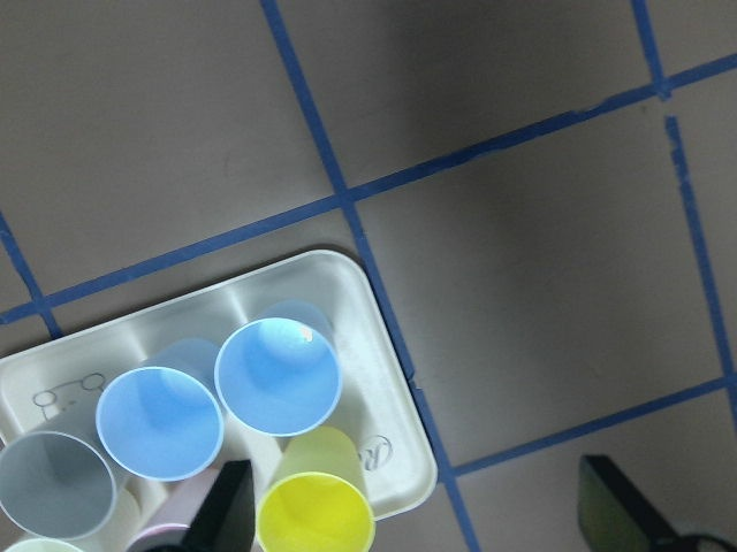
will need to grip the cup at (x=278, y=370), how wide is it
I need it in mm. 86 mm.
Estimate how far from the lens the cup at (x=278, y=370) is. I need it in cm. 39.6 cm.
